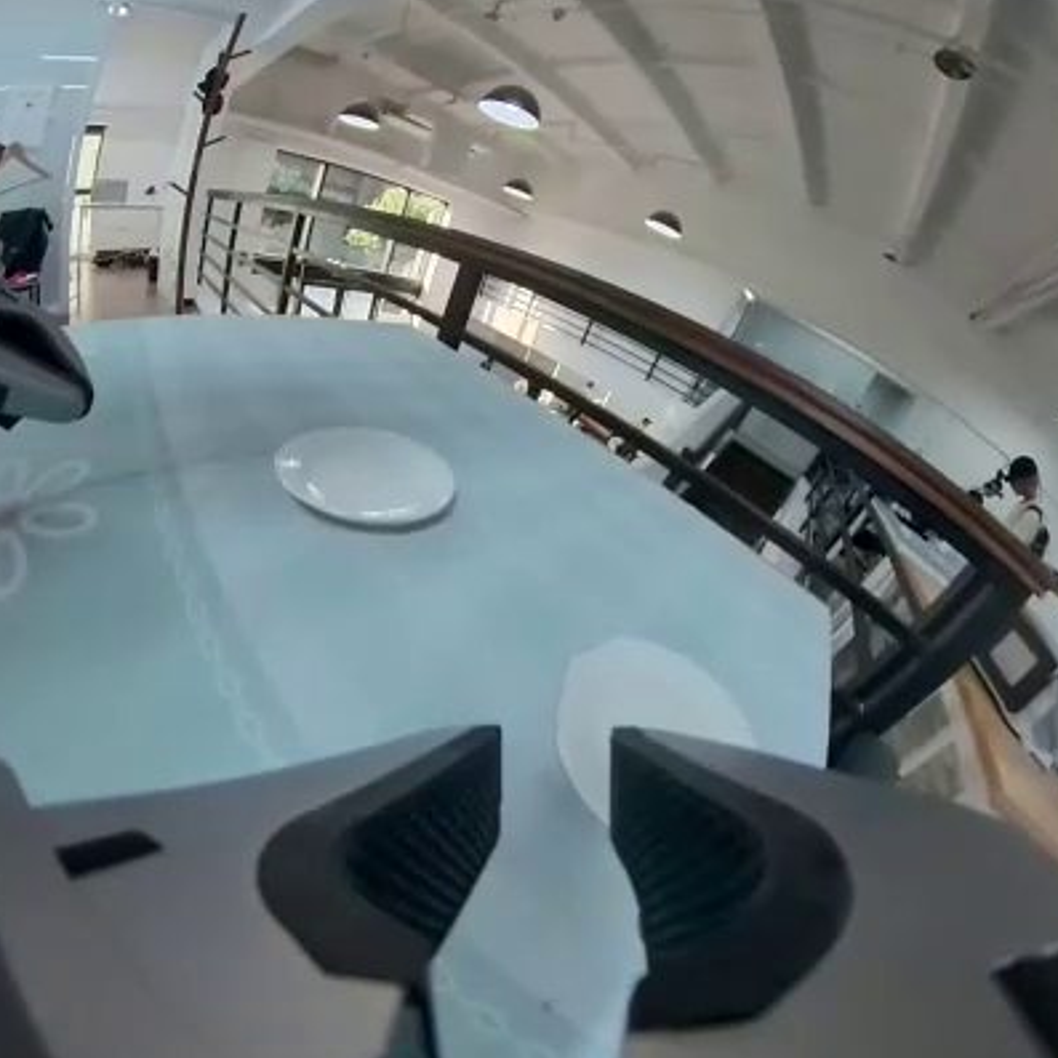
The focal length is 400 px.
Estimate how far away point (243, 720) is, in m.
0.16
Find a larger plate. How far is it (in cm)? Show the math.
Pixel: (366, 475)
Edges: (278, 478), (454, 478)
Size in pixels = 454 − 278 = 176 px
True size ≈ 16.0 cm
Depth = focal length × true size ÷ size in pixels = 400 × 16.0 ÷ 176 = 36.4 cm
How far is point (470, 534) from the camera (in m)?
0.35
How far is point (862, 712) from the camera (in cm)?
61.3
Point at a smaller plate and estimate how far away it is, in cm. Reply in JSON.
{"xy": [651, 712], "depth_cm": 26.2}
